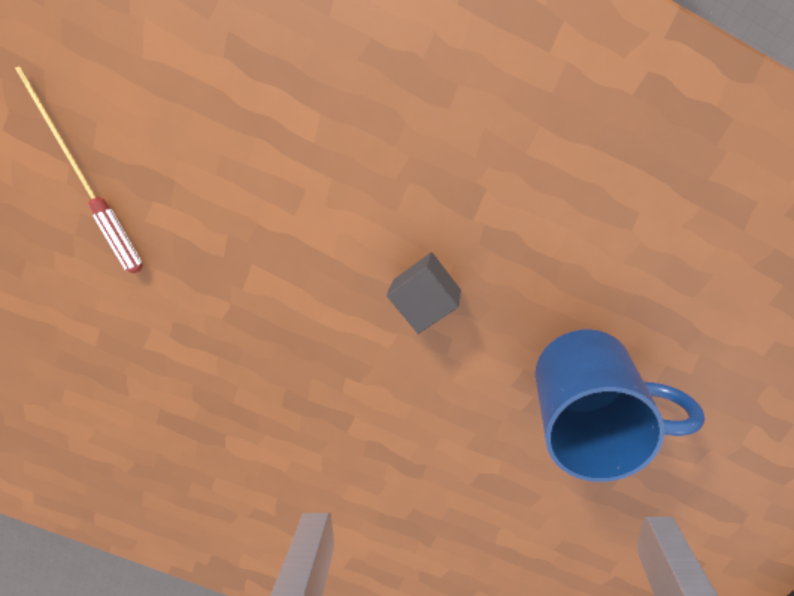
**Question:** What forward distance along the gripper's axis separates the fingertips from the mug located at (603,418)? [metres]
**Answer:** Still 0.235 metres.

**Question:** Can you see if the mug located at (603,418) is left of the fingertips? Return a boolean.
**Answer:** false

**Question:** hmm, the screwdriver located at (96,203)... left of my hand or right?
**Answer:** Left, I think.

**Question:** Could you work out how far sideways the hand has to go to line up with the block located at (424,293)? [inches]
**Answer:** That's 1.0 inches to the left.

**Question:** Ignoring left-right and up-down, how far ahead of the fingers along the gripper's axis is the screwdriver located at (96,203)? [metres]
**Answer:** I'd say 0.266 metres.

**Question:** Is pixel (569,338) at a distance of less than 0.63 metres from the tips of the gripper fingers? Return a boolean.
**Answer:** true

